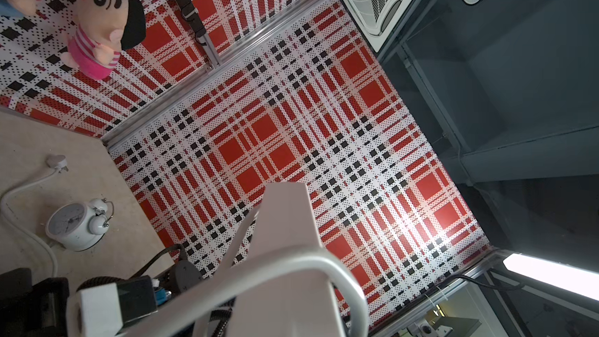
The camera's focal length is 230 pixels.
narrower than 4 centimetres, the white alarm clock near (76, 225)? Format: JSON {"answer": false}
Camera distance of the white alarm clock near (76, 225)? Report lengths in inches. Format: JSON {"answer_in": 17.0}
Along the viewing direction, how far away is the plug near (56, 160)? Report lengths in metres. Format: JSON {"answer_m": 0.529}
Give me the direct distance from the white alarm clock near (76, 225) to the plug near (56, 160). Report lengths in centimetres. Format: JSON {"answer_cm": 20.9}
